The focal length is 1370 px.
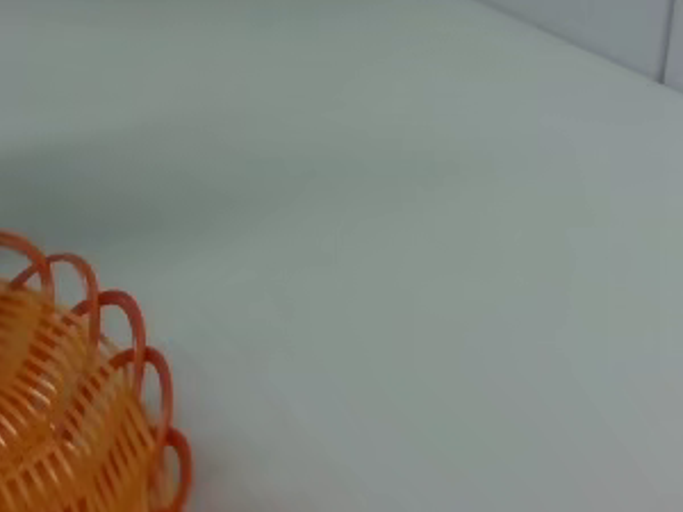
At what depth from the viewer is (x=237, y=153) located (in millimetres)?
555

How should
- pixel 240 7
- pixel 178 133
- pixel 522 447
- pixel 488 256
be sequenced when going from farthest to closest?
pixel 240 7 → pixel 178 133 → pixel 488 256 → pixel 522 447

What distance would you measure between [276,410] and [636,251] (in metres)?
0.157

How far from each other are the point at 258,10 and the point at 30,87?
0.499ft

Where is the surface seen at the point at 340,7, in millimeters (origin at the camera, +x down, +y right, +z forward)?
(-131, 0, 725)

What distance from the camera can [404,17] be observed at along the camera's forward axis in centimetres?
71.1

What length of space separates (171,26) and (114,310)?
11.39 inches

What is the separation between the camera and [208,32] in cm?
68.6

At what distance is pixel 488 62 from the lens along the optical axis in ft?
2.142

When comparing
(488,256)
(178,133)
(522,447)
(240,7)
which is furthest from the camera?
(240,7)

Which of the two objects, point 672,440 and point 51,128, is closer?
point 672,440

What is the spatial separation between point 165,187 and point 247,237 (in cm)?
5.3

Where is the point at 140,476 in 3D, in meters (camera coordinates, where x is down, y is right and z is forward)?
(0.051, -0.047, 0.321)

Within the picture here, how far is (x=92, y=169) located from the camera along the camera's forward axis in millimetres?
540

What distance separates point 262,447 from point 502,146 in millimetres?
226

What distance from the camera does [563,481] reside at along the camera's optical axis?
37.2cm

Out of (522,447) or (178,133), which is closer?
(522,447)

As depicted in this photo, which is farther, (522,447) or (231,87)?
(231,87)

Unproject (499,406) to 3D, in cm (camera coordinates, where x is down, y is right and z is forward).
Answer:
(4.3, 4.5, 40.1)

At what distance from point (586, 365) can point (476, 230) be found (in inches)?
3.58

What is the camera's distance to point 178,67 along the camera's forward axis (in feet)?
2.109

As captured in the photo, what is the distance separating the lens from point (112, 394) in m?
0.347

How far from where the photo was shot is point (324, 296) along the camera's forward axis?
45.4 cm
